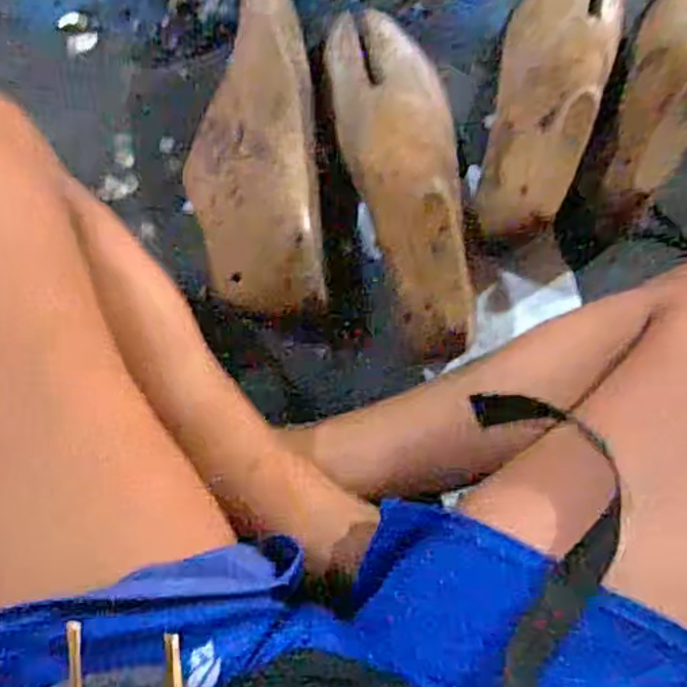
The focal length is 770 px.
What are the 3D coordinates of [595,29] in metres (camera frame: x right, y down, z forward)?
(0.177, -0.220, 0.557)

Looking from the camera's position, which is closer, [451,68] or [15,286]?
[15,286]

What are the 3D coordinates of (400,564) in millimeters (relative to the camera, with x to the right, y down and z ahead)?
(32, 123, 426)

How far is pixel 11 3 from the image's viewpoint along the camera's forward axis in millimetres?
531

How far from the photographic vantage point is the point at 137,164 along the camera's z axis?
1.721 ft

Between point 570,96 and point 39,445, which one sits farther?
point 570,96

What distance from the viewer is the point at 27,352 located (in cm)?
34.8

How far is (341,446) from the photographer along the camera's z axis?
492 millimetres

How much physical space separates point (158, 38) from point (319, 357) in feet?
0.82

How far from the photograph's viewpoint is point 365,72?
1.759 ft

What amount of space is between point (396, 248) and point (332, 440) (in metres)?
0.13

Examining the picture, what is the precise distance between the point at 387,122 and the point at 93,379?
0.27 metres

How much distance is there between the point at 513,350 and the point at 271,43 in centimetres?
24.5

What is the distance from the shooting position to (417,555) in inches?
16.83

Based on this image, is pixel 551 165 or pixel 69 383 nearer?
pixel 69 383

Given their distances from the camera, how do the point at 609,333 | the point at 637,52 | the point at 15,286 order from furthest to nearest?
1. the point at 637,52
2. the point at 609,333
3. the point at 15,286

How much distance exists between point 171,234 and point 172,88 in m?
0.10

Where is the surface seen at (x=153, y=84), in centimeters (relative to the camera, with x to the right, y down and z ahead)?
(-13.1, -17.8, 52.8)

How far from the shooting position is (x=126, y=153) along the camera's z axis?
20.59 inches

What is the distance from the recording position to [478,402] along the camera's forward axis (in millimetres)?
469

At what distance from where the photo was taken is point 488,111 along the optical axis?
563 mm

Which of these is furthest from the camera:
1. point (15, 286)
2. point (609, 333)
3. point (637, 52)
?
point (637, 52)

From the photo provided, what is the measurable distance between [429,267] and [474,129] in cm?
14.1
